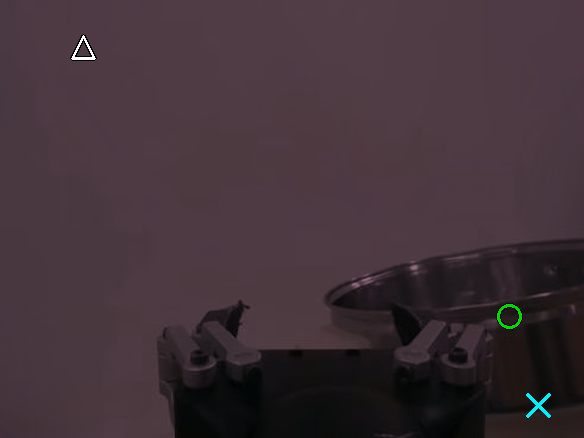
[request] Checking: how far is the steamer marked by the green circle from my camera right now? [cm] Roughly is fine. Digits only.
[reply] 23
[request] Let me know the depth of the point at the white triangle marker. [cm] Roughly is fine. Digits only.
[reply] 61
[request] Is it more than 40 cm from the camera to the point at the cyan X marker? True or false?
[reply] false
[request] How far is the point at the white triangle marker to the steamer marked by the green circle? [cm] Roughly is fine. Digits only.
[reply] 67
